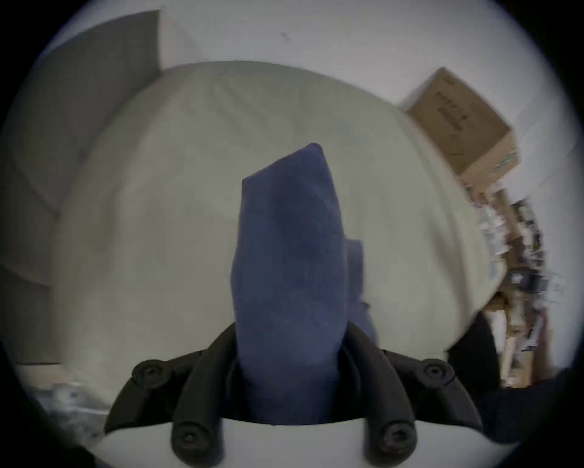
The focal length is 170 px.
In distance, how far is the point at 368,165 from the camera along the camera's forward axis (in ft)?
1.169

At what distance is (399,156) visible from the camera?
0.435 m

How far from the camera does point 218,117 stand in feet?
0.993

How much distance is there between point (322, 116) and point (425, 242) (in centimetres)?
41.0

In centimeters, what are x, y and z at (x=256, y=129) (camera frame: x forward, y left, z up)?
(31.0, 7.3, 21.7)

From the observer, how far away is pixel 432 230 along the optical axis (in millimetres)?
337

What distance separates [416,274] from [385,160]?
0.300 m

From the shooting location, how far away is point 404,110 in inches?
32.90

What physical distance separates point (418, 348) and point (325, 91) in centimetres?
82.5

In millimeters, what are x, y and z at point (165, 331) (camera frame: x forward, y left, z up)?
(153, 156, -118)

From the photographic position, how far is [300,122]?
356mm

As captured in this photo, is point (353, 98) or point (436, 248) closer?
point (436, 248)

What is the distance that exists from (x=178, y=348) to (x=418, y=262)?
418 mm

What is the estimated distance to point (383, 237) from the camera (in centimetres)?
28.1

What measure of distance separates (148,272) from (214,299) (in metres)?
0.099

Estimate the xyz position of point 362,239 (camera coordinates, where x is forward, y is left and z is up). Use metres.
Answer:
(0.267, -0.114, -0.008)

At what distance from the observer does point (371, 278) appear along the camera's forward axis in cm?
24.4

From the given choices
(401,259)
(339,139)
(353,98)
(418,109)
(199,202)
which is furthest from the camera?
(418,109)

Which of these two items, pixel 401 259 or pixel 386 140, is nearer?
pixel 401 259

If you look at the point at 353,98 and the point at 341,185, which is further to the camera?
the point at 353,98

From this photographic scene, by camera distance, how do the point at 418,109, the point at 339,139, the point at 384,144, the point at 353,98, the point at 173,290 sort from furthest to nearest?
the point at 418,109
the point at 353,98
the point at 384,144
the point at 339,139
the point at 173,290

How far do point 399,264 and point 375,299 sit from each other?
0.088 metres

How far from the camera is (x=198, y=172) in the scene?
0.788 feet
